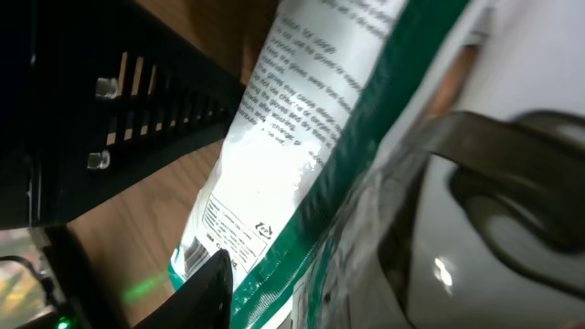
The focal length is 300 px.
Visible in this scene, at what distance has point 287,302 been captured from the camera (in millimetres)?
137

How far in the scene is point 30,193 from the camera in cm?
6.6

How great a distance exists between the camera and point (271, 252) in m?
0.137

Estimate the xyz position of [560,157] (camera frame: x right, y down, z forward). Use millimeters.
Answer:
(67, -1, 73)

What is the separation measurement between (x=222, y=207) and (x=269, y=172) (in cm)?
3.6

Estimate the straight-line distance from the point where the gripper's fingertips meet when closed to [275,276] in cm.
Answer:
4.8

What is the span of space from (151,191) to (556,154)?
209mm

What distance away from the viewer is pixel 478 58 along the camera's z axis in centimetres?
8.0

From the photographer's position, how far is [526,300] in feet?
0.265

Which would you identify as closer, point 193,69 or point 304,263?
point 193,69

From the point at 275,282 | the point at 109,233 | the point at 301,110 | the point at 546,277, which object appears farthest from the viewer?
the point at 109,233

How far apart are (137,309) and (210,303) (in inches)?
9.29

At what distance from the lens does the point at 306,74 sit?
0.376ft

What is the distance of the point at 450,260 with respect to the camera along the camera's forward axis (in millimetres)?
90

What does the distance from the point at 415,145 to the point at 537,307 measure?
0.178ft

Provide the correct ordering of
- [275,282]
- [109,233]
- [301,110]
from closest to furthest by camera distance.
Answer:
[301,110], [275,282], [109,233]

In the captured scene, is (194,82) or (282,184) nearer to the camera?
(194,82)

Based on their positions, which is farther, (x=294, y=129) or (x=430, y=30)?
(x=294, y=129)

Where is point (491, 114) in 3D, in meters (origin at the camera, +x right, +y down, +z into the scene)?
(0.055, -0.013, 0.080)

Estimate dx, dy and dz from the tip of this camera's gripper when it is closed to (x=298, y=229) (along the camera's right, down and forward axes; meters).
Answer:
(0.004, -0.006, 0.032)

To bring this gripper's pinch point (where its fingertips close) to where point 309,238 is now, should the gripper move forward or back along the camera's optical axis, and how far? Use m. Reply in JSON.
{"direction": "forward", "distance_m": 0.030}

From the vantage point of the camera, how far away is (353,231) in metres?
0.109

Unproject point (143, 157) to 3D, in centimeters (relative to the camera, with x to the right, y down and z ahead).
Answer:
(-4.5, -0.2, 9.1)

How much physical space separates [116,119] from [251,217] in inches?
3.13

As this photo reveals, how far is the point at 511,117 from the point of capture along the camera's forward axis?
7.8 centimetres

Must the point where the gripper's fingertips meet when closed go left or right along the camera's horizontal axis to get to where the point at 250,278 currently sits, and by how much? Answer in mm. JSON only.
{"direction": "left", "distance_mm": 19}
